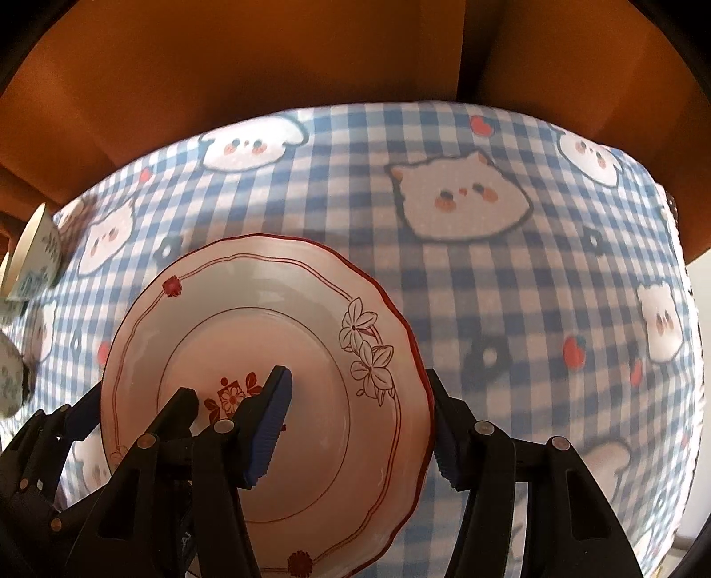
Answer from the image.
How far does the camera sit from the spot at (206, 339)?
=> roughly 0.131 meters
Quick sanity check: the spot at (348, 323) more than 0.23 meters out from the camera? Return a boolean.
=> false
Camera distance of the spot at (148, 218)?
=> roughly 0.184 meters
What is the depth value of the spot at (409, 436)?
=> roughly 0.086 meters
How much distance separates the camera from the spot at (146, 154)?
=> roughly 0.209 meters
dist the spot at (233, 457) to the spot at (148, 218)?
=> roughly 0.226 meters
